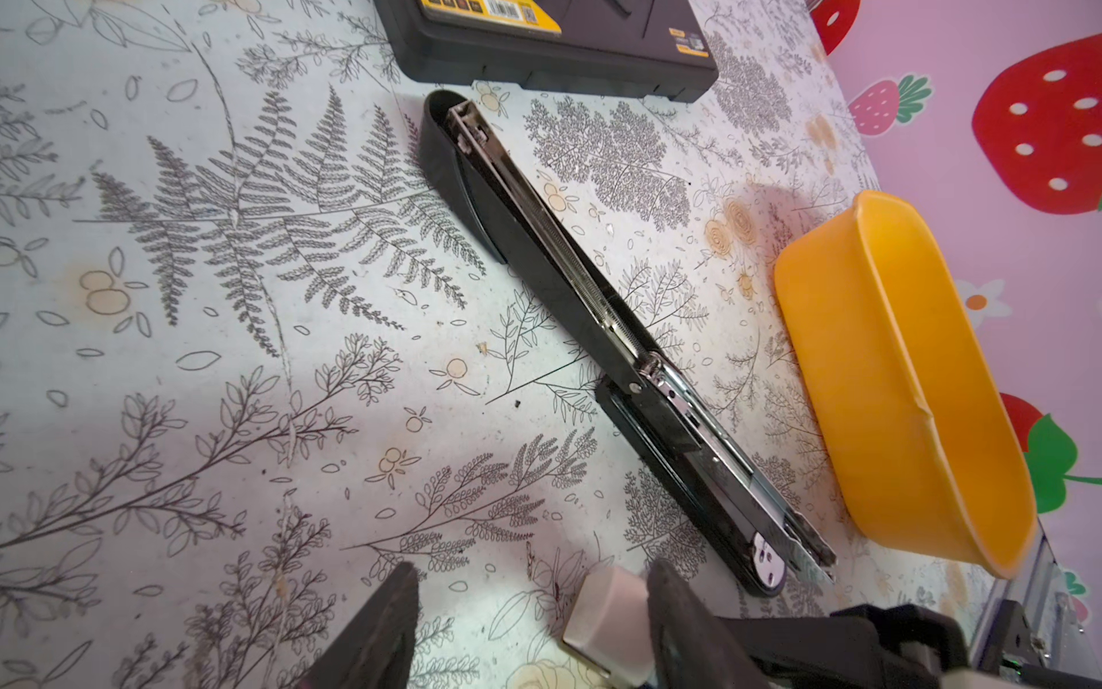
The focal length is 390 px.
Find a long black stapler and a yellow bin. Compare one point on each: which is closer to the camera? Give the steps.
Long black stapler: at (759, 534), depth: about 19.7 cm
Yellow bin: at (927, 460), depth: about 22.6 cm
Compare the depths: 19.7 < 22.6
Closer to the camera: long black stapler
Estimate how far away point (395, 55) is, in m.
0.183
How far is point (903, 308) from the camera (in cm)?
34.5
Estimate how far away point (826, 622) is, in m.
0.142
